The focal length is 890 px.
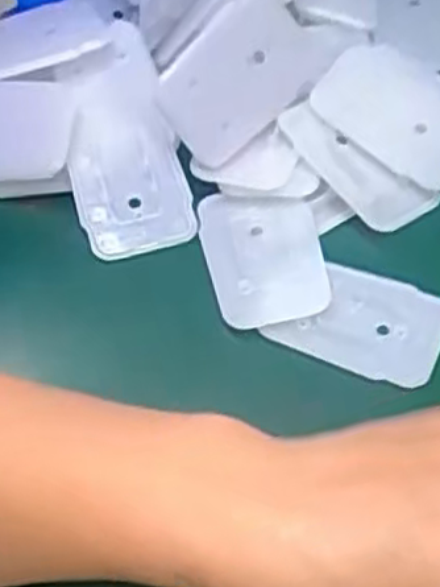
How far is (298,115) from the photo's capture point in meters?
0.39

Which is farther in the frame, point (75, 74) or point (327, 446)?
point (75, 74)

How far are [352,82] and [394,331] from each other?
12.0 cm

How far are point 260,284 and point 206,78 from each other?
0.278ft

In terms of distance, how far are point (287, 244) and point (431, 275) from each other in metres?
0.06

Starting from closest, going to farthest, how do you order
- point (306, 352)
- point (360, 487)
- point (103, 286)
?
point (360, 487) → point (306, 352) → point (103, 286)

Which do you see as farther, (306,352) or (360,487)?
(306,352)

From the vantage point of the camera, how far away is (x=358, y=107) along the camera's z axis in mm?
388

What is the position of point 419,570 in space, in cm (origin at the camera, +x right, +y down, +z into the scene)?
(5.1, 7.0, 21.7)

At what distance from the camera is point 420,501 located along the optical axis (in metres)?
0.23

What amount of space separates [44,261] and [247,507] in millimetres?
179

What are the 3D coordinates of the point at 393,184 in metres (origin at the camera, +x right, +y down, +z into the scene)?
(0.072, -0.045, 0.372)

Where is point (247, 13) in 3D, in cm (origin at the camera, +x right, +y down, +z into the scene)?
(1.2, -11.0, 37.3)

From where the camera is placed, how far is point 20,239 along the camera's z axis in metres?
0.38

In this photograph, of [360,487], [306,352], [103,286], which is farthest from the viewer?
[103,286]

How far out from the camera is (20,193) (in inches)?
15.36

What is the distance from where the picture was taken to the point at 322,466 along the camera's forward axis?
0.24 m

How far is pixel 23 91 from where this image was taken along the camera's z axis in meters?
0.39

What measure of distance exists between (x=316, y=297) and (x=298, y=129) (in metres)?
0.08

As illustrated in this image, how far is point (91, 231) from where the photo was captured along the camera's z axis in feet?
1.24

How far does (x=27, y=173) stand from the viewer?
0.39 meters

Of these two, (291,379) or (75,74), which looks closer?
(291,379)

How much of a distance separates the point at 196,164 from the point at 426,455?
7.12 inches
